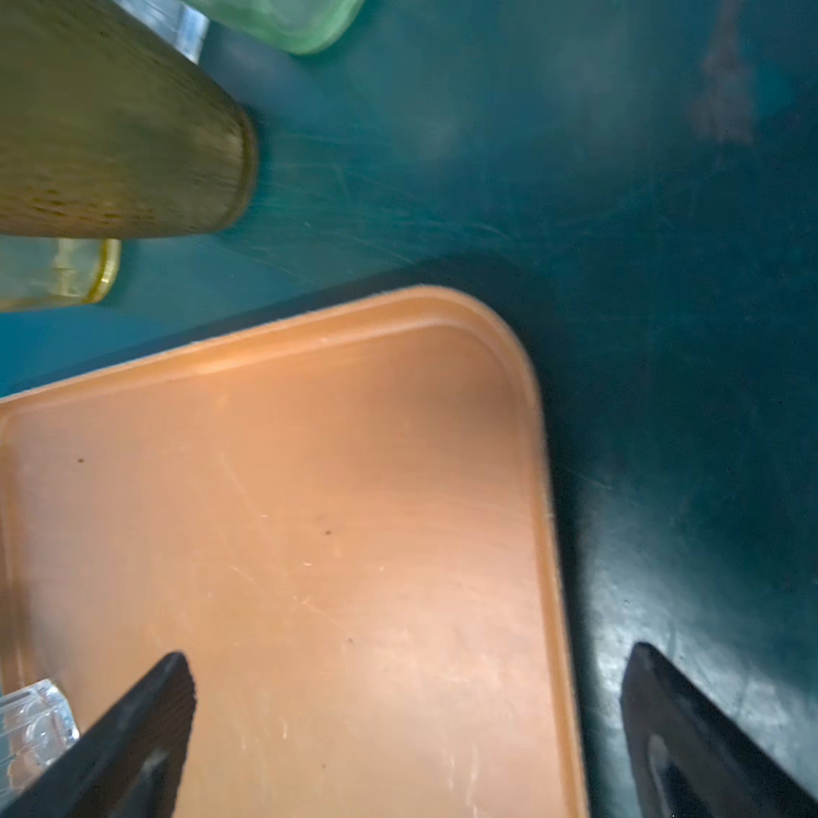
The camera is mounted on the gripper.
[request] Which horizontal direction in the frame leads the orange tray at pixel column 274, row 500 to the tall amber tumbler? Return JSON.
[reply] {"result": "left"}
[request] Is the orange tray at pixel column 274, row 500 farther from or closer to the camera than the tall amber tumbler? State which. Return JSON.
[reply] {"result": "farther"}
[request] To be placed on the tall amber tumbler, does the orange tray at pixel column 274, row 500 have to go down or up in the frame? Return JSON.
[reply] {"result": "up"}
